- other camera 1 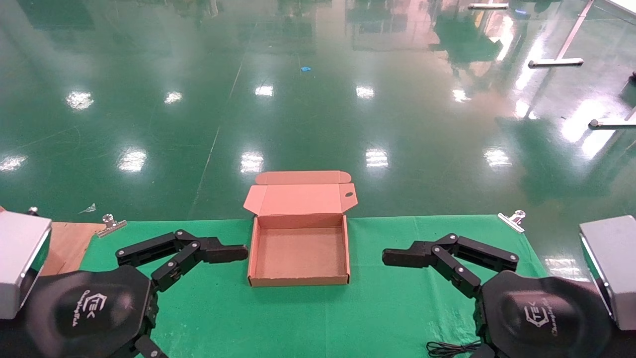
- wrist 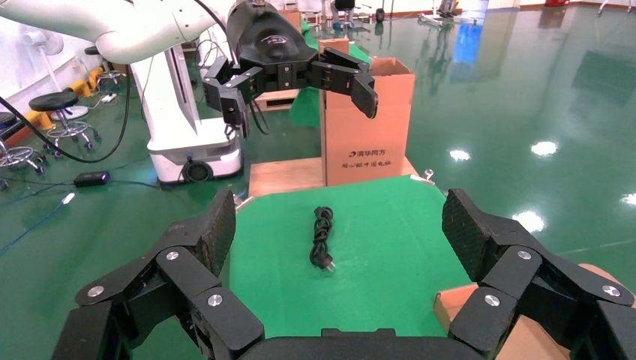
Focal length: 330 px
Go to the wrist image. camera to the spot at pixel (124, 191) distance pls 2.2 m
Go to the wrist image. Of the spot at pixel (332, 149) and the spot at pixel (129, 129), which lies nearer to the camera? the spot at pixel (332, 149)
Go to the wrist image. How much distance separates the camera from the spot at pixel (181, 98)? 2.0 m
